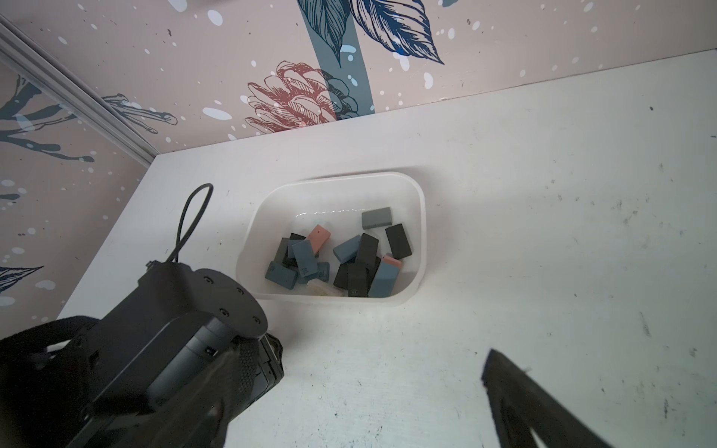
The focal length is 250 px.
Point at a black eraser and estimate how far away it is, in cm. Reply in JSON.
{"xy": [394, 232], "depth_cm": 35.8}
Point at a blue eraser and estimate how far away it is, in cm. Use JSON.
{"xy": [344, 251], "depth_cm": 35.3}
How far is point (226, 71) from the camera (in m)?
0.50
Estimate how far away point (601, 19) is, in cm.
39.3
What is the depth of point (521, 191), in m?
0.35
